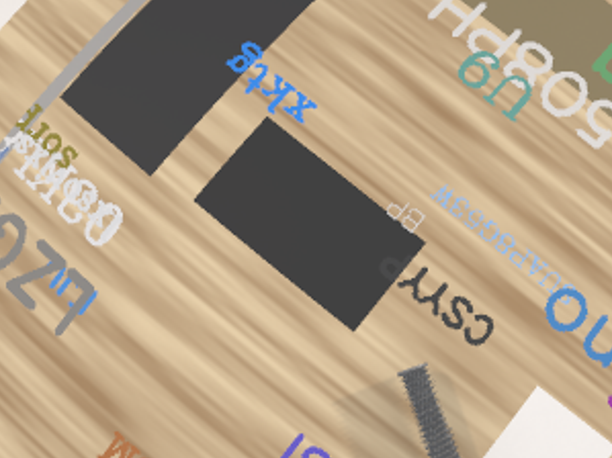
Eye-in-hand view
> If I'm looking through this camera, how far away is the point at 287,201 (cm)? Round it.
Around 15 cm
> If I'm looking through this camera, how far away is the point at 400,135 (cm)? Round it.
Around 15 cm
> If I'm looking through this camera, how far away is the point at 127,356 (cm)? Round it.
Around 15 cm
